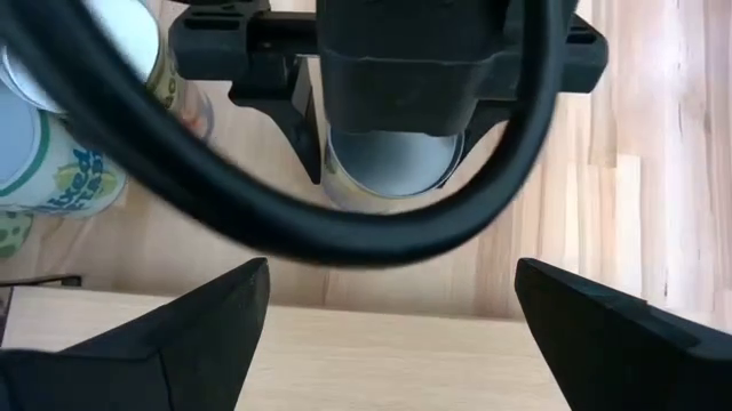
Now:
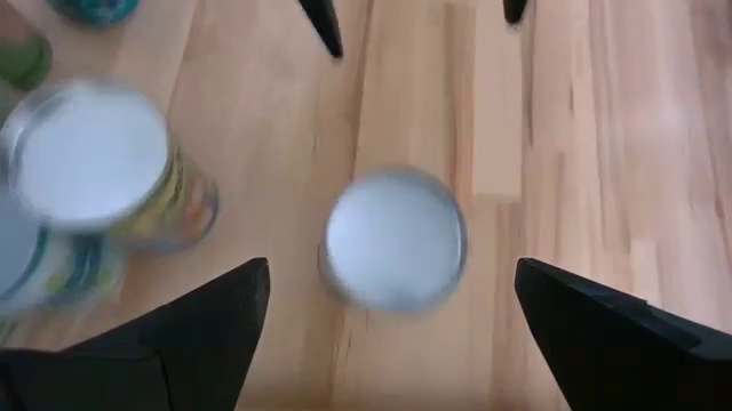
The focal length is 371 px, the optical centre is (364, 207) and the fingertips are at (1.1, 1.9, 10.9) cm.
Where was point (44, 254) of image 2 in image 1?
[49, 142]
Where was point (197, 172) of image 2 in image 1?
[189, 82]
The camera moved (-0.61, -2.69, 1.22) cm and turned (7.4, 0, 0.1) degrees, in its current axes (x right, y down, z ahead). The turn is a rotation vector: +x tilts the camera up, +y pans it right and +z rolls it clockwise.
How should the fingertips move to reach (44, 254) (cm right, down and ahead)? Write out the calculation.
In image 1: (49, 142)
Lens distortion: small
Without the rotation = (49, 142) rotated by (-7.4, 0, -0.1) degrees = (53, 191)
Parallax in y = 191 - 254 = -63 px
Pixels from centre = 191 - 207 = -16 px
Depth = (focal length * move down - pixels from centre * move ahead) / parallax = (371 * (-2.69) - (-16) * 1.22) / (-63) = (-997.99 - (-19.52)) / (-63) = -978.47 / (-63) = 15.5 cm
Right of the camera = (x - centre x) * depth / focal length = (44 - 364) * 15.5 / 371 = -13.4 cm
Down from the camera = (y - centre y) * depth / focal length = (254 - 207) * 15.5 / 371 = 2.0 cm
Offset = (right, down, depth) - fingertips = (-13.4, 2.0, 15.5) - (1.1, 1.9, 10.9) = (-14.5, 0.1, 4.6) cm
Between the fingers? no
